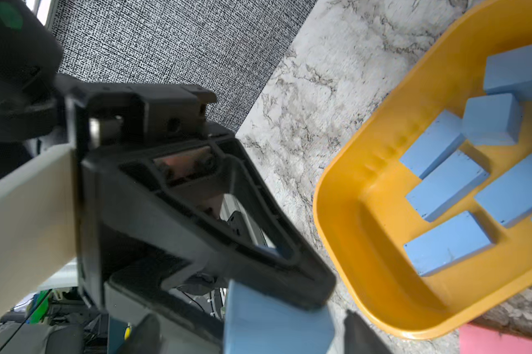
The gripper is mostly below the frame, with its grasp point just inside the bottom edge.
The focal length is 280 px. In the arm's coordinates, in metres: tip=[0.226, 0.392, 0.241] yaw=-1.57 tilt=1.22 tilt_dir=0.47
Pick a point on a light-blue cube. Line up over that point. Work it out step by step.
Light-blue cube: pixel (273, 341)
Spot straight below the gripper: (253, 332)
Error right in the picture ≈ 0.010 m
Error up in the picture ≈ -0.003 m
Picture right, in the arm's axes = (cos(yaw), sin(yaw)) = (cos(-1.57), sin(-1.57)) = (0.001, -1.000)
Picture up, in the arm's axes = (-sin(yaw), cos(yaw)) = (1.000, 0.001)
Move = error right · picture right + error up · picture up = 0.010 · (0.001, -1.000) + (-0.003) · (1.000, 0.001) = (-0.003, -0.010) m
New position = tip + move = (0.226, 0.392) + (-0.003, -0.010) = (0.223, 0.382) m
Distance to move = √((-0.003)² + (-0.010)²) = 0.010 m
Already lined up (within 0.02 m)? 0.010 < 0.02, so yes
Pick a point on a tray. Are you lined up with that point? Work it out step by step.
Tray: pixel (350, 242)
Spot straight below the gripper: (253, 332)
Error right in the picture ≈ -0.073 m, after correcting for the viewing angle (in raw pixels, the point is right of the landing spot)
Error up in the picture ≈ 0.086 m
Picture right, in the arm's axes = (cos(yaw), sin(yaw)) = (cos(-1.57), sin(-1.57)) = (0.001, -1.000)
Picture up, in the arm's axes = (-sin(yaw), cos(yaw)) = (1.000, 0.001)
Move = error right · picture right + error up · picture up = -0.073 · (0.001, -1.000) + 0.086 · (1.000, 0.001) = (0.086, 0.073) m
New position = tip + move = (0.226, 0.392) + (0.086, 0.073) = (0.312, 0.465) m
Distance to move = √(0.086² + 0.073²) = 0.113 m
Lined up (within 0.02 m)? 0.113 ≥ 0.02, so no
